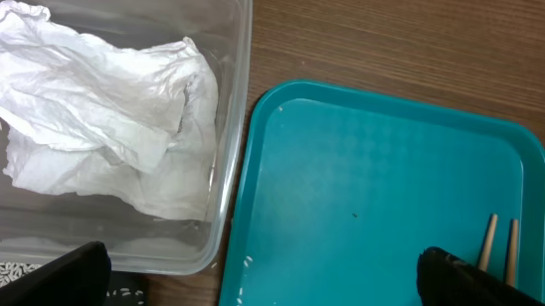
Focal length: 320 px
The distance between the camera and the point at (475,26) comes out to 14 in.
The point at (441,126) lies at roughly 13 in from the camera.
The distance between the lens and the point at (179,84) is 10 in.
